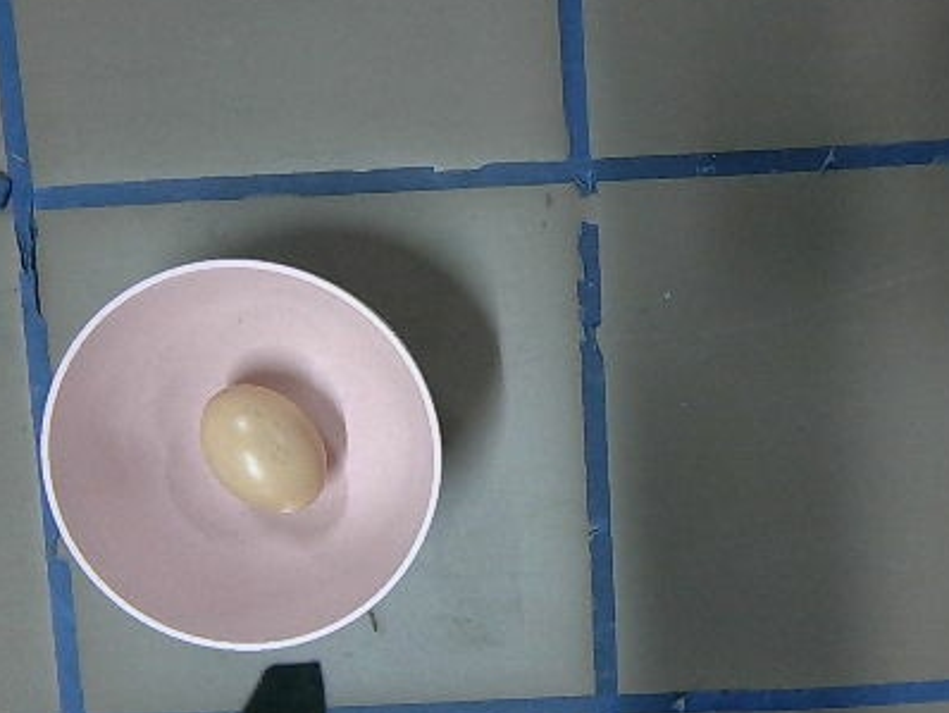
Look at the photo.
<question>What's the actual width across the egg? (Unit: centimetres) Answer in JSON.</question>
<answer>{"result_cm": 4.1}</answer>
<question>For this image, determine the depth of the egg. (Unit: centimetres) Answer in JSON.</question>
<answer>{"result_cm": 44.6}</answer>
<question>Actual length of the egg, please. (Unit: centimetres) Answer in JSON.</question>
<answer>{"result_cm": 5.8}</answer>
